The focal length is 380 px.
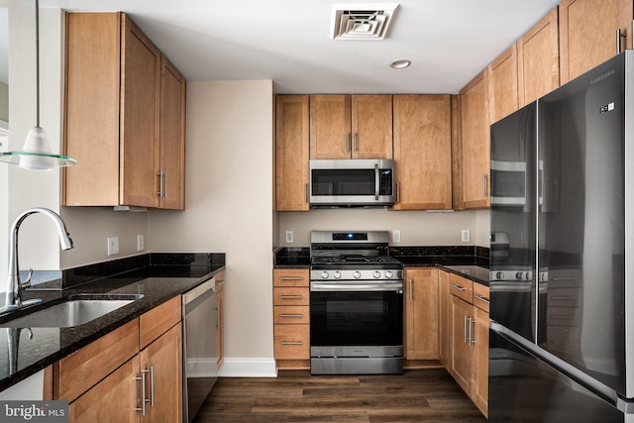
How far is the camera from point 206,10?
2.05 meters

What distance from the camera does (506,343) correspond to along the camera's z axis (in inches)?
67.7

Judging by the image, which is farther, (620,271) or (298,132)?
(298,132)

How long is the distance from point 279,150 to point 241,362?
181 cm

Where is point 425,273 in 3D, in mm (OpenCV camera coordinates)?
(898, 517, 3143)

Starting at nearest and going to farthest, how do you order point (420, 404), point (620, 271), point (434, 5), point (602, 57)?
point (620, 271)
point (602, 57)
point (434, 5)
point (420, 404)

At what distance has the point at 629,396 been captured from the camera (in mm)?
1056

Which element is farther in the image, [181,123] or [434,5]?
[181,123]

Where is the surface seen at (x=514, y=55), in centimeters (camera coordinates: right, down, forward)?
(125, -99, 241)

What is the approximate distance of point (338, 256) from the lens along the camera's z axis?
3502 mm

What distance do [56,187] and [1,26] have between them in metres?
0.93

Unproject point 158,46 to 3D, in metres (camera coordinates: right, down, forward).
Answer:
(-1.03, -1.08, 2.47)

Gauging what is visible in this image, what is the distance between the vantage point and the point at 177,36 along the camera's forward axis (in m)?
2.33

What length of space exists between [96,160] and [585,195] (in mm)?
2192

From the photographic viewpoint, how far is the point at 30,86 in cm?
194

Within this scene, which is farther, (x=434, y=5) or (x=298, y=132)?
(x=298, y=132)

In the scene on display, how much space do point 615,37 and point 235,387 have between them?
3.03 m

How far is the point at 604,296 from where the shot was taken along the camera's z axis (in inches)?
44.4

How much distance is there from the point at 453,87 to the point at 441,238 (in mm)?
1403

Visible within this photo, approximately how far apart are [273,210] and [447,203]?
5.09ft

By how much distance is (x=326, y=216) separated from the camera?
12.1 feet

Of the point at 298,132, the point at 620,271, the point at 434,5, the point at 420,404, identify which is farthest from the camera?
the point at 298,132

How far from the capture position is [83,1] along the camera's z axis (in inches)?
76.6
